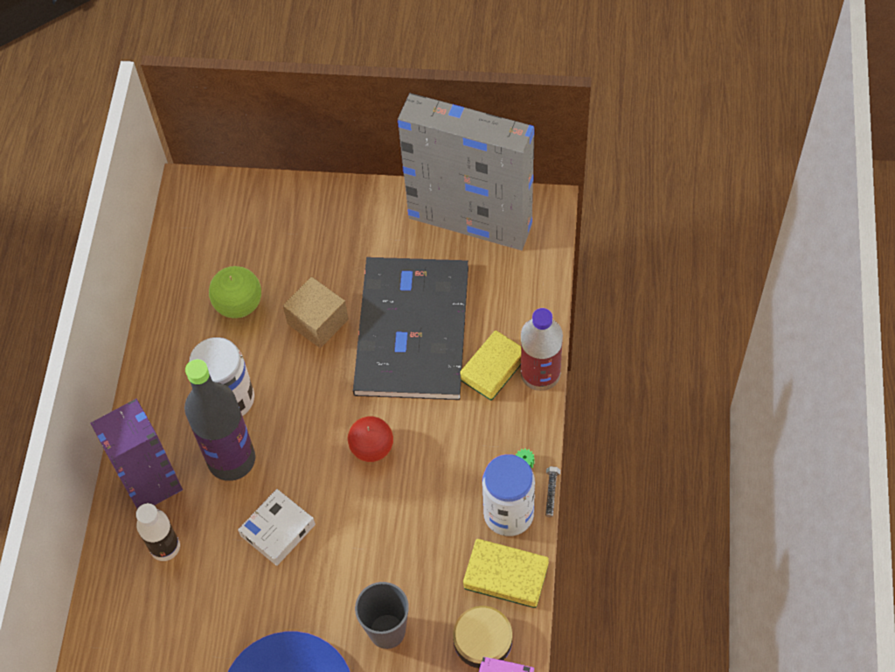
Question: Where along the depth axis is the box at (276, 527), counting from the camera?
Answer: roughly 2.32 metres

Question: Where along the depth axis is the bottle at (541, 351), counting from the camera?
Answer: roughly 2.33 metres

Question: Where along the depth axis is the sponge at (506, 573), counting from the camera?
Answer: roughly 2.27 metres

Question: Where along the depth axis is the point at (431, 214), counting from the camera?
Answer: roughly 2.57 metres

